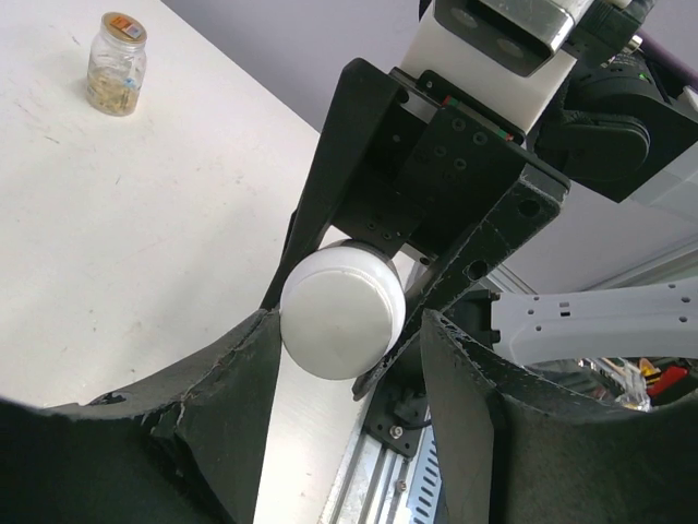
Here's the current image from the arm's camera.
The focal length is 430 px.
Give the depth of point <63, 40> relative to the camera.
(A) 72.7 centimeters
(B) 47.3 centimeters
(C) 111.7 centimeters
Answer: (B)
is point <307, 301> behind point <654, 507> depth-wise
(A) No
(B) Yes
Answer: (B)
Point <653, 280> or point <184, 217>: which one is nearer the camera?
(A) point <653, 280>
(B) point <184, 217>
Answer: (B)
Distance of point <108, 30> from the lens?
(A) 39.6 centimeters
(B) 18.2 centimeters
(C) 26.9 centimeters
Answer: (A)
